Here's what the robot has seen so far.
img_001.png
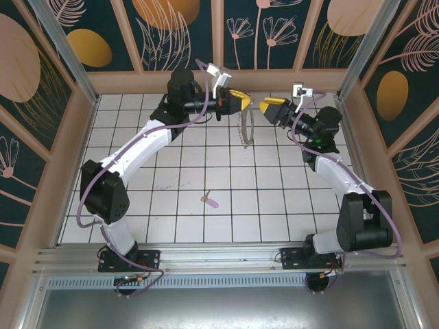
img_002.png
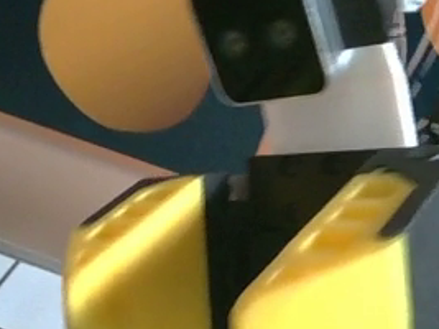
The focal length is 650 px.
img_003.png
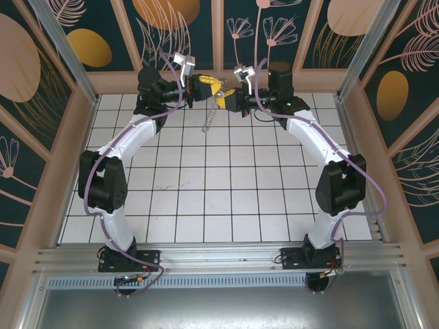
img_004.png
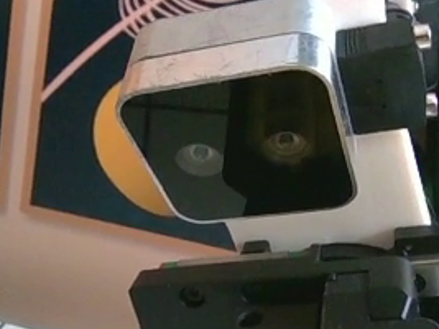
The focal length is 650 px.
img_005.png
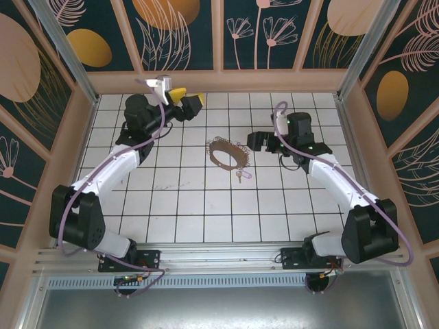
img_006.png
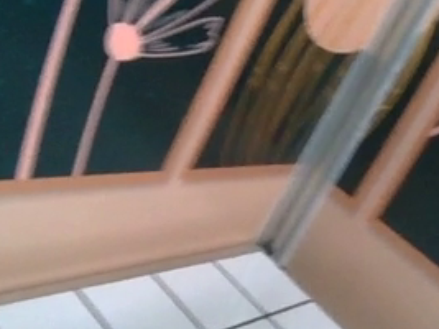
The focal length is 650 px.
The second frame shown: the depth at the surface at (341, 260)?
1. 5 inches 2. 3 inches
1
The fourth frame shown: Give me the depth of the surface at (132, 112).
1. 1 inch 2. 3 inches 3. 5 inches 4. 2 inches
3
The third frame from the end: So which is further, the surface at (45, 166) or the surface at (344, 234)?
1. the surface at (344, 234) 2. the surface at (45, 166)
2
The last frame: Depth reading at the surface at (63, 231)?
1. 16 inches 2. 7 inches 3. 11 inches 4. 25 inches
4
